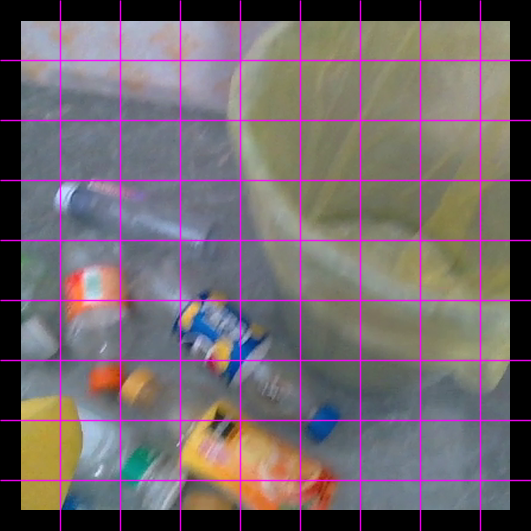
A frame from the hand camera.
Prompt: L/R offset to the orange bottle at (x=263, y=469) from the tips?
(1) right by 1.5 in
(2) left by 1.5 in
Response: (2) left by 1.5 in

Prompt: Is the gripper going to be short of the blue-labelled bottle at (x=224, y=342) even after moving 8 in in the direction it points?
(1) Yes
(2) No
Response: (1) Yes

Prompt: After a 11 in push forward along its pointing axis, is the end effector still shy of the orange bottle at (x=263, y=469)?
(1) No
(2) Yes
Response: (1) No

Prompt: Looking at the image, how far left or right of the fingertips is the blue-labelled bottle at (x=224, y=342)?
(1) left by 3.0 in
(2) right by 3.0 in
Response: (1) left by 3.0 in

